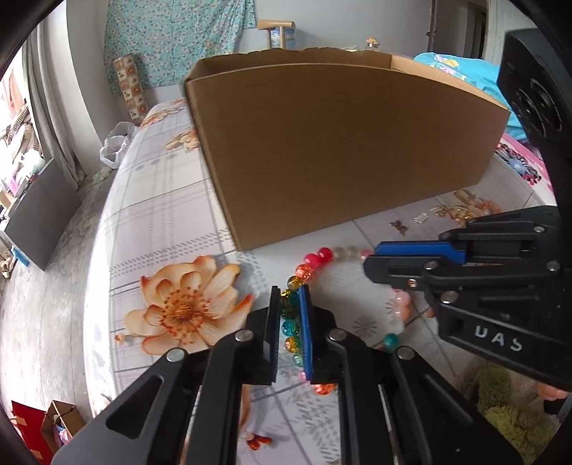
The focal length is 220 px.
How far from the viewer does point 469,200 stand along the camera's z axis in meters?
0.178

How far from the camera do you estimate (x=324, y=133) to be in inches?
4.08

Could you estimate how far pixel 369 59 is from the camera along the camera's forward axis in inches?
10.01

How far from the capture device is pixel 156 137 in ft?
1.005

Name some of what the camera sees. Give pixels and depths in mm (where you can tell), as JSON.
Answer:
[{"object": "flowered cloth", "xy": [150, 200], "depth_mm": 195}, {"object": "big open cardboard box", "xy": [343, 150], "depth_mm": 116}, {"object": "bead bracelet", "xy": [324, 255]}]

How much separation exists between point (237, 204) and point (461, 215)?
0.676 ft

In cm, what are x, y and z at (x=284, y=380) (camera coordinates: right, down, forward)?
(-0.1, 7.5, 10.2)

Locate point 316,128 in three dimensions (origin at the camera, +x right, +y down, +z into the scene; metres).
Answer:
(0.016, -0.056, 0.100)

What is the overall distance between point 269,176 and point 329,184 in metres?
0.040

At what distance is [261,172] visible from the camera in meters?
0.109

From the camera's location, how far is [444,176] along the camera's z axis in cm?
16.8

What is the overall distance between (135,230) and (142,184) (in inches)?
3.10

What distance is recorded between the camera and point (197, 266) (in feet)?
0.482

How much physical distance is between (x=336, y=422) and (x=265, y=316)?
0.238 ft

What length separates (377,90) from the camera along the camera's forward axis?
9.4 cm

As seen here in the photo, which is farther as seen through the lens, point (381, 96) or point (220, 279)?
point (220, 279)

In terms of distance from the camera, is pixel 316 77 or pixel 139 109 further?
pixel 139 109

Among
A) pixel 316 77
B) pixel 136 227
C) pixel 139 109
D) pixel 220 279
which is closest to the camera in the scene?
pixel 316 77
